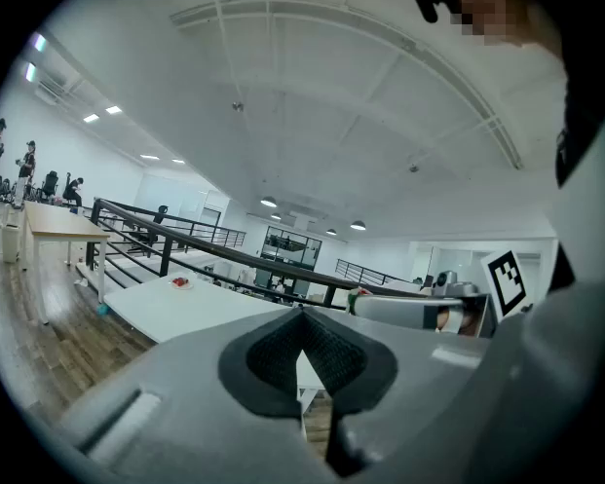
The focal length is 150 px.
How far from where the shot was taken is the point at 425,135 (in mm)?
1798

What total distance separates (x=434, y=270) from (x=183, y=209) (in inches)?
397.32

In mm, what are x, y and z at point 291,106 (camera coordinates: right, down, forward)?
(-222, -2783, 2366)

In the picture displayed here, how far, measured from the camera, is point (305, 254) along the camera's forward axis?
8.522 metres

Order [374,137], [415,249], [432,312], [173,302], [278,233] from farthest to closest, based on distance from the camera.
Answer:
[278,233] → [415,249] → [374,137] → [173,302] → [432,312]

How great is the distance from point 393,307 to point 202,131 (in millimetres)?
3854

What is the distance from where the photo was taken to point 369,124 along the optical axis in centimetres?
230.2

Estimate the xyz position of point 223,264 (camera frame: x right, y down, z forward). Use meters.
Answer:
(-4.573, 1.317, 7.914)

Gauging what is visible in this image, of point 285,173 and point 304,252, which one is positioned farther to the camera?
point 304,252

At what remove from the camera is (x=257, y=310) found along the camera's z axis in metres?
0.840

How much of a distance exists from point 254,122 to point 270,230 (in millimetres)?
6063

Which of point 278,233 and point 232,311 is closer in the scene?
point 232,311

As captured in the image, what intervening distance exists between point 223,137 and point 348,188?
4039 mm

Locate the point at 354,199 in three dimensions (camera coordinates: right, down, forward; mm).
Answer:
(1938, -1609, 5225)

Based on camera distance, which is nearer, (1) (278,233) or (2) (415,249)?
(2) (415,249)

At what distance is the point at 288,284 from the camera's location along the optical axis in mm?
9321

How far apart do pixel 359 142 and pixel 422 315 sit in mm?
3835

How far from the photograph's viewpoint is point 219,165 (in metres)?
3.486

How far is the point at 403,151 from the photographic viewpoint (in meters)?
2.557

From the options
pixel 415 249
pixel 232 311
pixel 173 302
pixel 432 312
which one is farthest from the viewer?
pixel 415 249

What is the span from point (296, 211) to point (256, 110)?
525.9 centimetres

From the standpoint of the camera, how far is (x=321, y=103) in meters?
2.176

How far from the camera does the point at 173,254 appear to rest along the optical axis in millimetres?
3064
